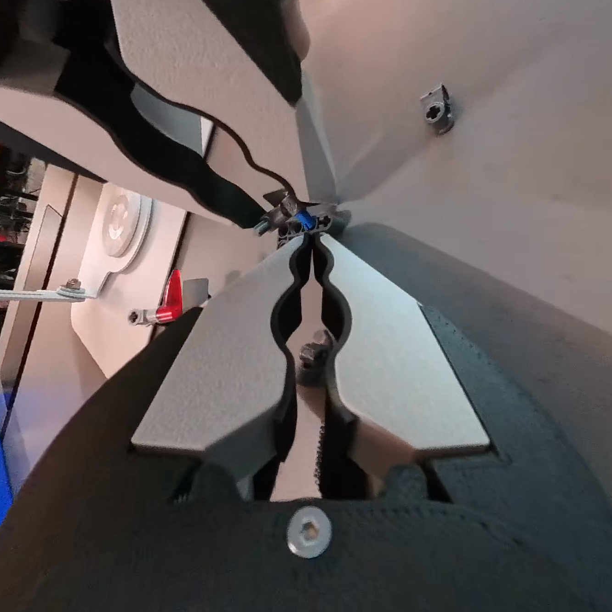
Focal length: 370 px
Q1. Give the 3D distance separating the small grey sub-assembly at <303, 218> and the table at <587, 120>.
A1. About 94 mm

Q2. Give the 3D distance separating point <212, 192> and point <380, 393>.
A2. About 98 mm

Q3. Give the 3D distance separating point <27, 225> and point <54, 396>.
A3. About 4158 mm

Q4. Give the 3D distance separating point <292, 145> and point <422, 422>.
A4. About 78 mm

